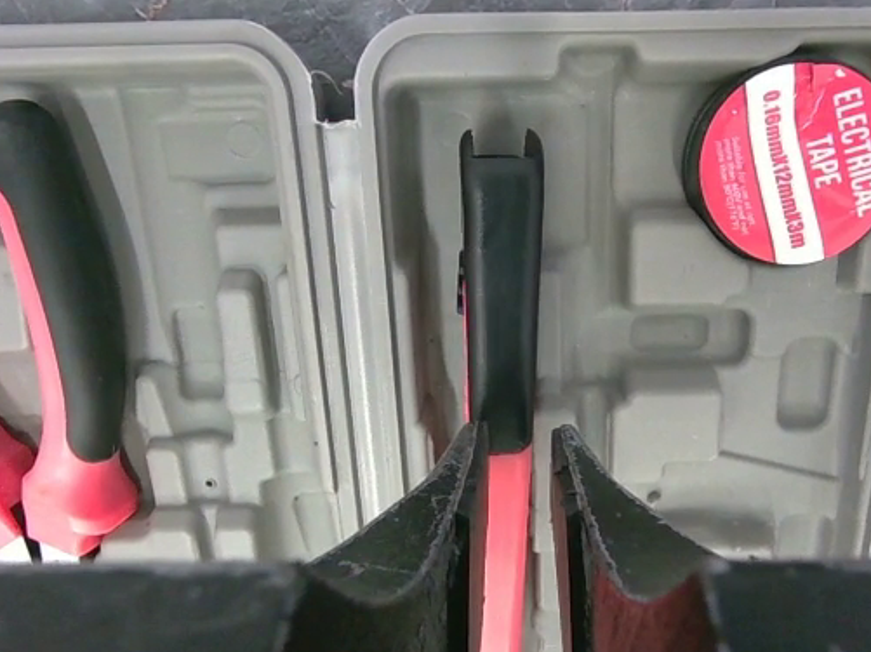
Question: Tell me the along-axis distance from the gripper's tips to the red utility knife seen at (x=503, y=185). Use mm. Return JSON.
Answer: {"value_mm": 32}

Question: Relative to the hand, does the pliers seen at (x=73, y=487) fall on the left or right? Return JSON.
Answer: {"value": "left"}

